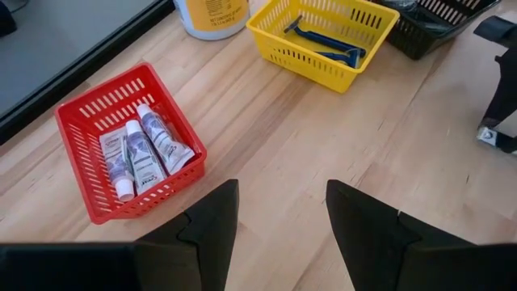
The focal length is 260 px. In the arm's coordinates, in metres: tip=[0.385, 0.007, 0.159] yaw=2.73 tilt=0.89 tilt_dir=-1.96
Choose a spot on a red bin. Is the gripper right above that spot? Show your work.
Red bin: pixel (128, 153)
Spot straight below the gripper: (277, 256)
Offset right in the picture ≈ -0.164 m
Offset up in the picture ≈ 0.105 m
Picture right, in the arm's axes = (cos(yaw), sin(yaw)) = (cos(2.73), sin(2.73)) = (-0.916, 0.400)
Picture up, in the arm's axes = (-sin(yaw), cos(yaw)) = (-0.400, -0.916)
Move = offset right × picture right + offset up × picture up = -0.164 × (-0.916, 0.400) + 0.105 × (-0.400, -0.916) = (0.108, -0.162) m
Goal = tip + move = (0.385, 0.007) + (0.108, -0.162) = (0.493, -0.155) m
Length of the move = √(0.108² + (-0.162)²) = 0.195 m
Lined up (within 0.02 m)? 0.195 ≥ 0.02, so no
